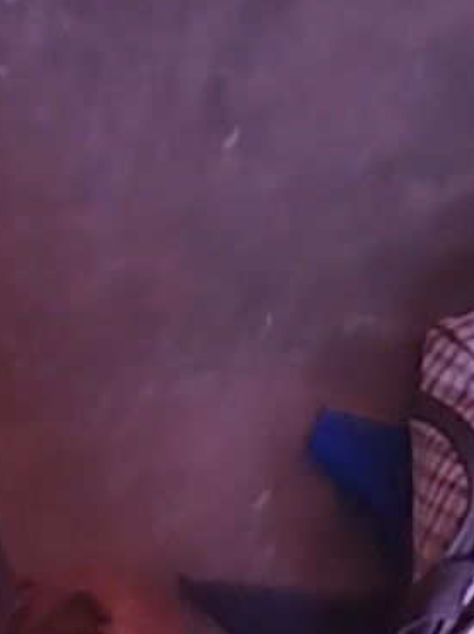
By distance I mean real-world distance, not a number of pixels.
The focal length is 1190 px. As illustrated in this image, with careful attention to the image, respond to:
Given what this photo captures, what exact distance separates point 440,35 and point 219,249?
1.078 ft

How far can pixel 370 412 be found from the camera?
2.809 ft

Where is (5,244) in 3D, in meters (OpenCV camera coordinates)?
(-0.174, -0.055, 0.887)

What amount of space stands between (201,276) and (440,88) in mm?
304

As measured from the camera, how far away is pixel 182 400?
852mm

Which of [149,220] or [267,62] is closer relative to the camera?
[149,220]

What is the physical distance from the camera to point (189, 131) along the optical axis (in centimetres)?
97.5

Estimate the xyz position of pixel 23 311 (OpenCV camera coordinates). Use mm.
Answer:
(-156, -4, 860)

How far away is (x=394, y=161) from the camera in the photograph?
3.238 feet

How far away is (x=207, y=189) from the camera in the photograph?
3.105ft

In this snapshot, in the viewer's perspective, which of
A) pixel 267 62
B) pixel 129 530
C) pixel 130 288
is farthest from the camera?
pixel 267 62

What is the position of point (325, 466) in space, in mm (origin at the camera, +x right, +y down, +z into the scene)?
(60, 102, 825)

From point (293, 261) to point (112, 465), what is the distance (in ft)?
0.728

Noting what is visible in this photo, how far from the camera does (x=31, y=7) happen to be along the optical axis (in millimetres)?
977

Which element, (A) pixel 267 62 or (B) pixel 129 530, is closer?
(B) pixel 129 530

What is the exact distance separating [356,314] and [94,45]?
0.321 m

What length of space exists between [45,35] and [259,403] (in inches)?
14.30

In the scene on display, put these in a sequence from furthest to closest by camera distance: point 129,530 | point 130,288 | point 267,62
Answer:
point 267,62
point 130,288
point 129,530

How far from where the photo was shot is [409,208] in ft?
3.158

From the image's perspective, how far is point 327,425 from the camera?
0.844m

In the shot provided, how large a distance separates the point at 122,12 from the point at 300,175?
8.44 inches

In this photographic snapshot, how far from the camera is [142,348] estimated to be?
86.8 centimetres
